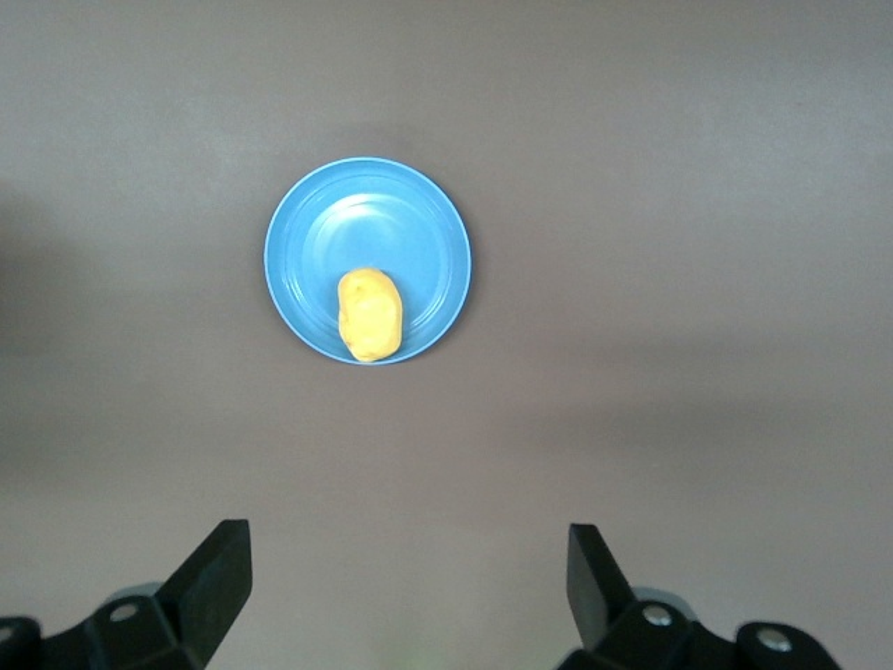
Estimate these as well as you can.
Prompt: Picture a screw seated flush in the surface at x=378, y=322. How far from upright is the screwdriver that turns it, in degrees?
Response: 14

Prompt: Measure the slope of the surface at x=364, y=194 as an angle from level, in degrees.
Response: 9

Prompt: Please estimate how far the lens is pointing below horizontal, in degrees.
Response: 79

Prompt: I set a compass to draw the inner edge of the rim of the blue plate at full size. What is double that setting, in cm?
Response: 18.9

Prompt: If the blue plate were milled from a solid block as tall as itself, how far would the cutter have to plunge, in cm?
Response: 1.7

